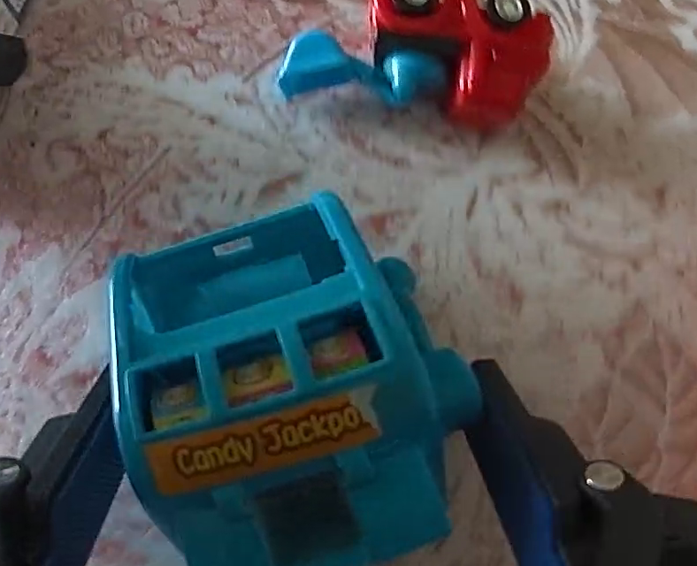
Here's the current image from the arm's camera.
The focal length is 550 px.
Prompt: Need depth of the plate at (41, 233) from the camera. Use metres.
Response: I don't see any plate in this image.

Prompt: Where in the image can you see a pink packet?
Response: I'd need a view that shows the pink packet, and this one doesn't.

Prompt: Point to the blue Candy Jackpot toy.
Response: (274, 410)

